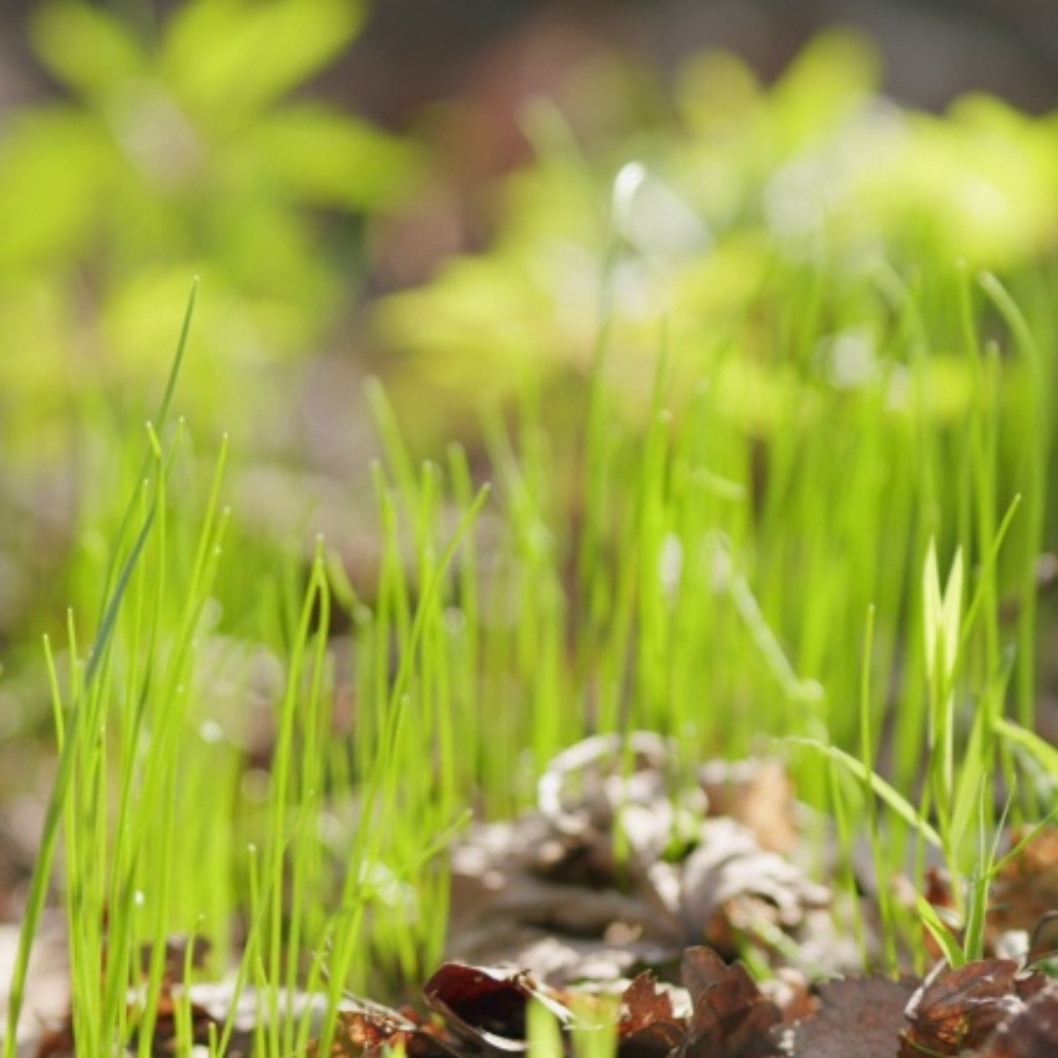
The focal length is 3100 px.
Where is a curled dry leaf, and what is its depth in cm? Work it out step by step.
Pixel: (623, 874)
Edge pixels: (457, 874), (827, 892)
Span in pixels = √((827 - 457)² + (892 - 874)²) = 370 px
Actual span ≈ 4.5 cm
Distance from the camera = focal length × actual span / span in pixels = 3100 × 4.5 / 370 = 37.7 cm
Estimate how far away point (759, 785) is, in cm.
38.4
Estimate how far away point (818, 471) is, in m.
0.385
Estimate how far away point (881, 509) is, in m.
0.394
